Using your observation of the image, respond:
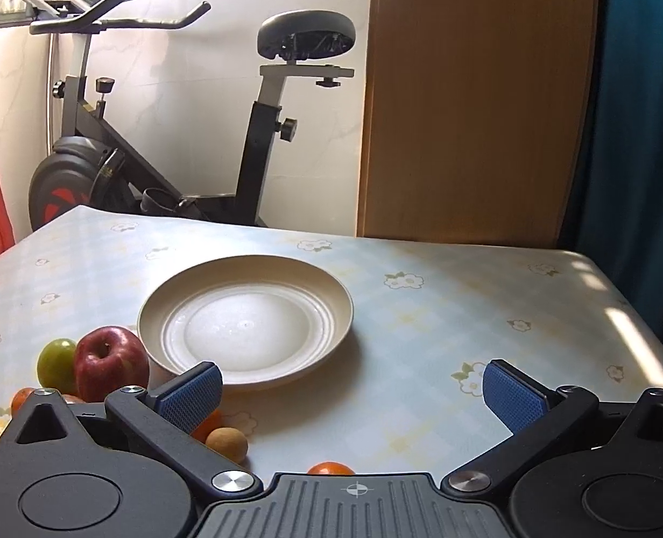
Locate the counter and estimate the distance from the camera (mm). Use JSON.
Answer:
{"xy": [424, 324], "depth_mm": 375}

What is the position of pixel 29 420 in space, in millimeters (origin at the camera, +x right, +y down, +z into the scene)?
(-68, 33, 66)

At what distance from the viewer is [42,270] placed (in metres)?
0.447

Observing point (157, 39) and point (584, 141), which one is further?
point (157, 39)

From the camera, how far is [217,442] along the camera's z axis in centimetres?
22.8

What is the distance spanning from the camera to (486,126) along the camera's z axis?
0.488 meters

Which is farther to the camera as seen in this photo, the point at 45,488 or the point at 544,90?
the point at 544,90

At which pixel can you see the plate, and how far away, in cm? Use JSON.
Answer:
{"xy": [246, 324], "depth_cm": 36.5}

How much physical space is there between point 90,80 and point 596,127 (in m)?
1.254

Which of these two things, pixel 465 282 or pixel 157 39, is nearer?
pixel 465 282

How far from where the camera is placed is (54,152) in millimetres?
942

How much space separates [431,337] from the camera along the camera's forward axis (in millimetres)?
358

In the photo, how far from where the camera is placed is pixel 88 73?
1.085 m

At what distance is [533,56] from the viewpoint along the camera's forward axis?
42.7 centimetres

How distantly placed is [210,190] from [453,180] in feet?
2.997

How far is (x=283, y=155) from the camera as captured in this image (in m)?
1.162

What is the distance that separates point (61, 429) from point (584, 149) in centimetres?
62.3

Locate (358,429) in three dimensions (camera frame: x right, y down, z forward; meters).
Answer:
(0.018, 0.113, 0.268)

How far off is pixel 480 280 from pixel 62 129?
112.6cm
